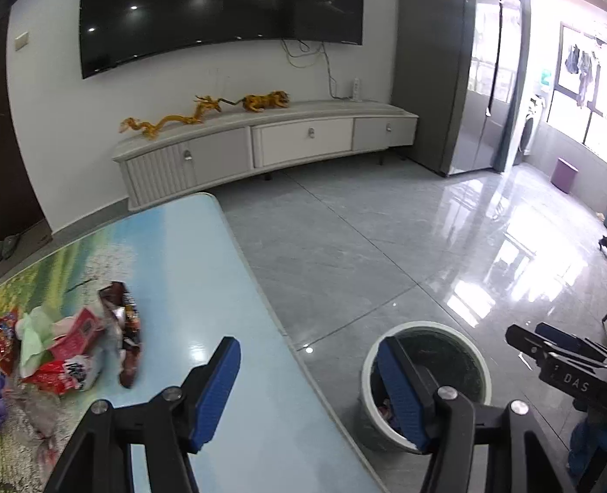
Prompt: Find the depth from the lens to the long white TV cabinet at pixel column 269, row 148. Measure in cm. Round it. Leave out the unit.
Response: 125

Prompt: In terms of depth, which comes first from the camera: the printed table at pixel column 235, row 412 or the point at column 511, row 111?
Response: printed table at pixel column 235, row 412

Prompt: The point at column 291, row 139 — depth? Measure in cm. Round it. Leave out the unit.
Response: 128

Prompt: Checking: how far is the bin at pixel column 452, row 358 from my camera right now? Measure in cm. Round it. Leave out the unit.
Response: 43

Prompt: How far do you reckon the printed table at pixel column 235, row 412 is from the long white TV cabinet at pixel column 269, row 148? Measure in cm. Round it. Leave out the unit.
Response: 124

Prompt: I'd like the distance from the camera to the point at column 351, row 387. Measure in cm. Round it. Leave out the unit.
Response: 61

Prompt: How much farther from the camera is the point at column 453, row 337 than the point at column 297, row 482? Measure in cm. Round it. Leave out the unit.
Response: 30

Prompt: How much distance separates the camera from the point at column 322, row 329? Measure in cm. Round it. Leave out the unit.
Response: 75

